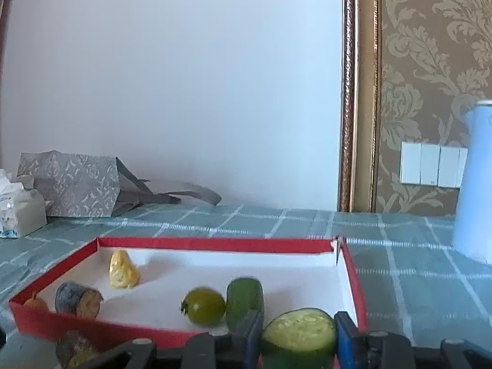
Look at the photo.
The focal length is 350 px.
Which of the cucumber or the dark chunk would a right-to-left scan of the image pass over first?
The cucumber.
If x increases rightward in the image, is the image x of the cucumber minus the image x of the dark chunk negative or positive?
Positive.
